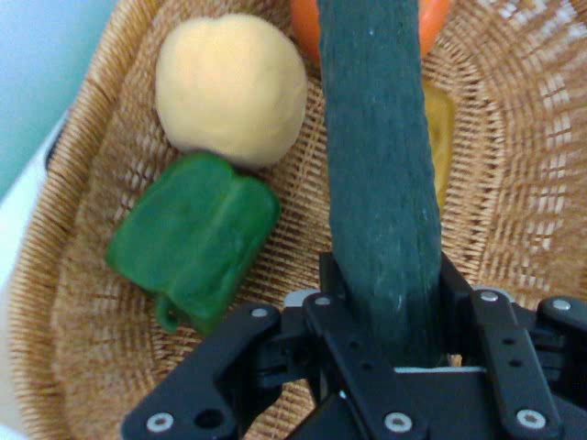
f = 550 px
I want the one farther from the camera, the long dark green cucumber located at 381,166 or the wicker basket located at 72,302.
wicker basket
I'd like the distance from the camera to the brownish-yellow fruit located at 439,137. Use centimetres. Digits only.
27.5
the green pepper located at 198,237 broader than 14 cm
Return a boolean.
False
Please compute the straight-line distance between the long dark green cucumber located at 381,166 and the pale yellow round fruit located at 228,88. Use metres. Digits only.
0.125
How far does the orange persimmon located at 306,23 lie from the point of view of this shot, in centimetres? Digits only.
29.0
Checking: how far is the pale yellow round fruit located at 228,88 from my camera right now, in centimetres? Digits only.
26.5
